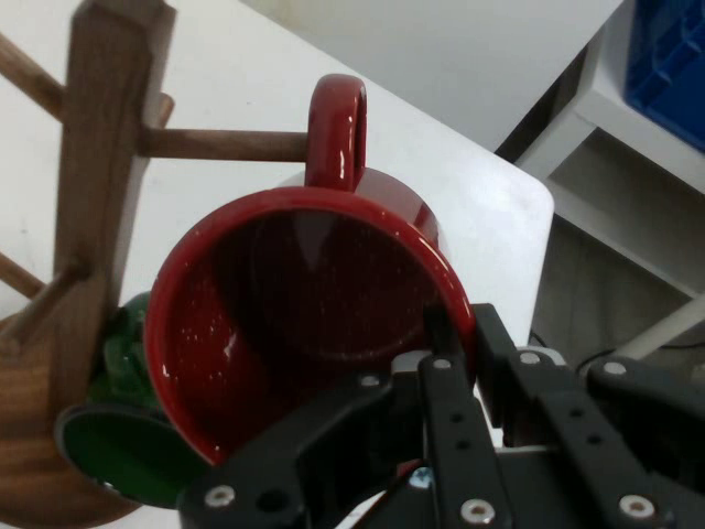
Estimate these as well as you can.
**Give me the range from the camera to point (294, 127). Answer in inches. Answer in a sentence.**
In this image, the depth of point (294, 127) is roughly 25.2 inches.

**Which of these is closer to the viewer: point (523, 483) or point (557, 208)? Answer in a sentence.**
Looking at point (523, 483) and point (557, 208), what sits nearer the lens is point (523, 483).

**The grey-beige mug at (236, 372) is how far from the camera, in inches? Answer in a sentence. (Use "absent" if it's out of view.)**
absent

